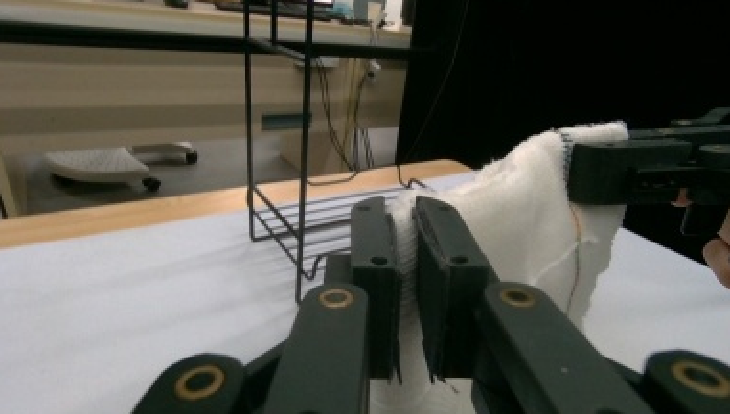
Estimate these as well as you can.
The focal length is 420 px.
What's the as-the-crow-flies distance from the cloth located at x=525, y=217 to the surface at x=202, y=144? roughly 2.28 m
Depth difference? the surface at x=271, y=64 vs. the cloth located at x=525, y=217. roughly 1.32 m
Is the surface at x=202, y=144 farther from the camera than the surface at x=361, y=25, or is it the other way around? the surface at x=202, y=144
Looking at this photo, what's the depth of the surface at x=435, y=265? roughly 0.08 m
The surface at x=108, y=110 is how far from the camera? roughly 1.25 m
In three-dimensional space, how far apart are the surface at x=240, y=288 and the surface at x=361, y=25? roughly 1.55 m
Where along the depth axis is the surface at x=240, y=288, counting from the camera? roughly 0.35 m
